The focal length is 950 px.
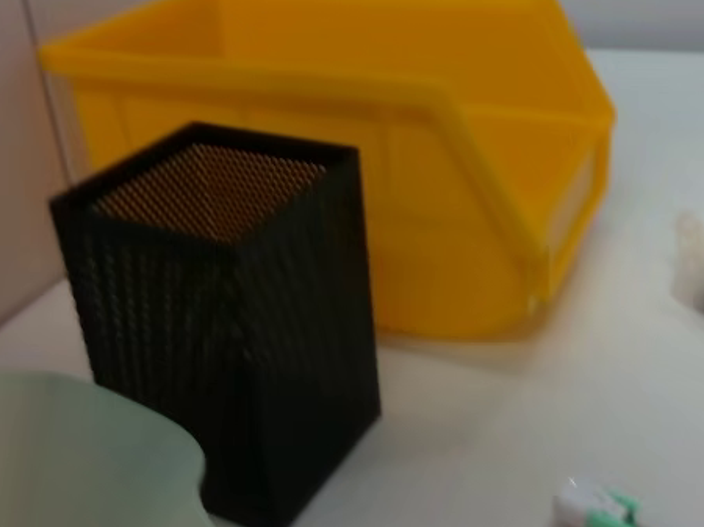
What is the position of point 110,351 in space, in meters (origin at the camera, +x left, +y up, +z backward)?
(0.076, -0.028, -0.304)

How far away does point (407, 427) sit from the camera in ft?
1.16

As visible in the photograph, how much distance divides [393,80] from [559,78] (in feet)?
0.46

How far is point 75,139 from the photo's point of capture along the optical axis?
0.47 m

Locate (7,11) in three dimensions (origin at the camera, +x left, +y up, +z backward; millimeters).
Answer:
(151, 110, -417)

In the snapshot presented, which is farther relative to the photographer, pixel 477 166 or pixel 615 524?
pixel 477 166

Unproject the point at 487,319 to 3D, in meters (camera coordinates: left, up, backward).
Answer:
(-0.054, -0.022, -0.379)

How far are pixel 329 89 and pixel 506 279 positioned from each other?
0.10 meters

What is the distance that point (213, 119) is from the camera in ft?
1.25

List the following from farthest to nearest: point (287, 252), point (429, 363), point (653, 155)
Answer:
point (653, 155) > point (429, 363) > point (287, 252)

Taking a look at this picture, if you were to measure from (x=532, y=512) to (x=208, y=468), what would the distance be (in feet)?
0.35

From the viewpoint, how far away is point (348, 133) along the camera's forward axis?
0.36m

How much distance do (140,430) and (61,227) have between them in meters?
0.07

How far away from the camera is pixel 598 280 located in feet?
1.42

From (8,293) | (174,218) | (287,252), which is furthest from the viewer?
(8,293)

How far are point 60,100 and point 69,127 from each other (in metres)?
0.01

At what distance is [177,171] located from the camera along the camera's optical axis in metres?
0.34

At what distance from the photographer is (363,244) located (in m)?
0.32

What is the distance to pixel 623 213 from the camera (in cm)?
48.9

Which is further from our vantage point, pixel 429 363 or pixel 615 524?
pixel 429 363

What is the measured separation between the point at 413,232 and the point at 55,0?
0.21 meters

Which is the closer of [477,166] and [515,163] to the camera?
[477,166]

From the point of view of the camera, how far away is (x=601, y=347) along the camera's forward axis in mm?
389
